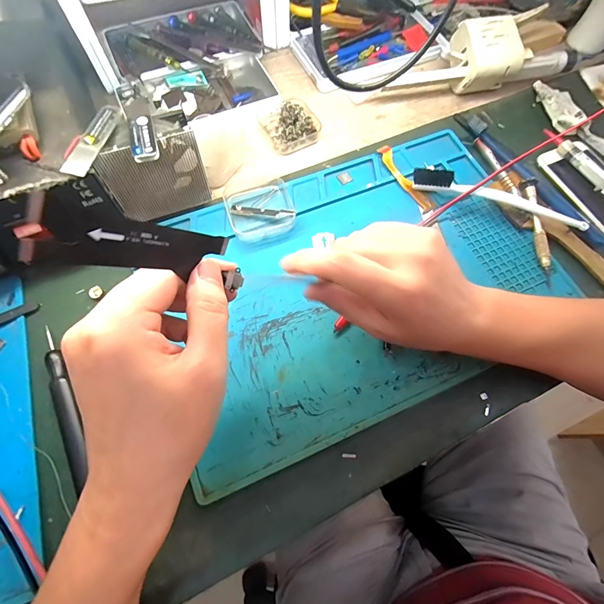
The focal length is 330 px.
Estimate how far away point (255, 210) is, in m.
0.319
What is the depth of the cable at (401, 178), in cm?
35.1
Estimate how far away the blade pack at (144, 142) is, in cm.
25.1
